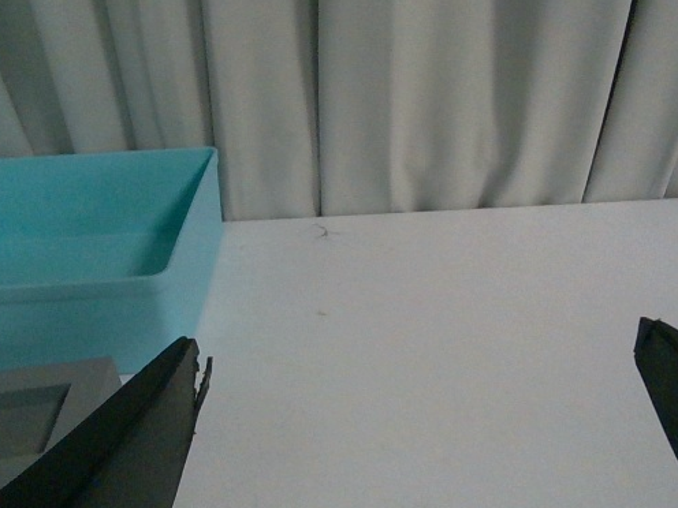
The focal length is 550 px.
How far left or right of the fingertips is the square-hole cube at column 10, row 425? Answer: left by 21.8 centimetres
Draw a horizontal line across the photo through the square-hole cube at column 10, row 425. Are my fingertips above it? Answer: yes
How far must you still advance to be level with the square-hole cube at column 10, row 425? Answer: 14.6 centimetres
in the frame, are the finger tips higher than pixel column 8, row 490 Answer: yes
